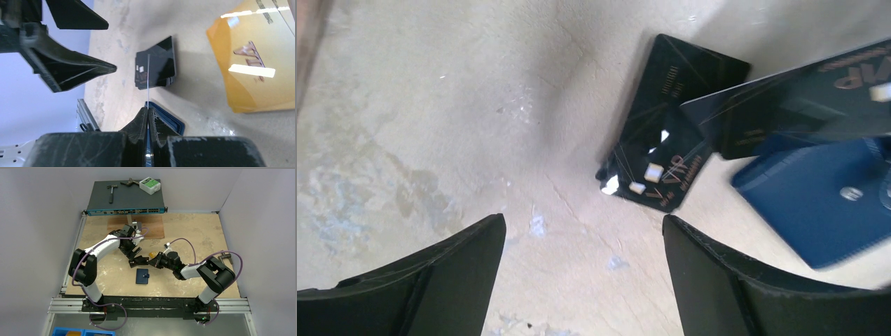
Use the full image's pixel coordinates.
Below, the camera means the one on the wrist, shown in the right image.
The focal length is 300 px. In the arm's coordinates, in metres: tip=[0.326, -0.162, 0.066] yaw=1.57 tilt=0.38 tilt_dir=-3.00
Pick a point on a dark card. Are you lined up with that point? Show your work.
Dark card: at (787, 105)
Going straight down, the gripper lands at: (590, 168)
Offset right in the picture ≈ 0.090 m
Offset up in the picture ≈ 0.056 m
Picture right, in the arm's axes = (cos(yaw), sin(yaw)) = (cos(1.57), sin(1.57)) = (0.001, 1.000)
Picture up, in the arm's axes = (-sin(yaw), cos(yaw)) = (-1.000, 0.001)
Move = offset right * picture right + offset up * picture up = 0.090 * (0.001, 1.000) + 0.056 * (-1.000, 0.001) = (-0.056, 0.090) m
Target = tip + move = (0.326, -0.162) + (-0.056, 0.090) = (0.270, -0.072) m
Distance to move = sqrt((-0.056)^2 + 0.090^2) = 0.106 m
Lined up (within 0.02 m)? 0.106 >= 0.02, so no
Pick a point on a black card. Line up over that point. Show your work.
Black card: at (668, 126)
Going straight down, the gripper lands at: (590, 168)
Offset right in the picture ≈ 0.046 m
Offset up in the picture ≈ 0.035 m
Picture right, in the arm's axes = (cos(yaw), sin(yaw)) = (cos(1.57), sin(1.57)) = (0.001, 1.000)
Picture up, in the arm's axes = (-sin(yaw), cos(yaw)) = (-1.000, 0.001)
Move = offset right * picture right + offset up * picture up = 0.046 * (0.001, 1.000) + 0.035 * (-1.000, 0.001) = (-0.035, 0.046) m
Target = tip + move = (0.326, -0.162) + (-0.035, 0.046) = (0.291, -0.116) m
Distance to move = sqrt((-0.035)^2 + 0.046^2) = 0.058 m
Lined up to begin with (within 0.02 m)? 0.058 >= 0.02, so no
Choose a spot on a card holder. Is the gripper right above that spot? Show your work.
Card holder: at (819, 203)
Going straight down, the gripper lands at: (590, 168)
Offset right in the picture ≈ 0.149 m
Offset up in the picture ≈ -0.016 m
Picture right, in the arm's axes = (cos(yaw), sin(yaw)) = (cos(1.57), sin(1.57)) = (0.001, 1.000)
Picture up, in the arm's axes = (-sin(yaw), cos(yaw)) = (-1.000, 0.001)
Move = offset right * picture right + offset up * picture up = 0.149 * (0.001, 1.000) + (-0.016) * (-1.000, 0.001) = (0.016, 0.149) m
Target = tip + move = (0.326, -0.162) + (0.016, 0.149) = (0.342, -0.013) m
Distance to move = sqrt(0.016^2 + 0.149^2) = 0.150 m
Lined up (within 0.02 m)? 0.150 >= 0.02, so no
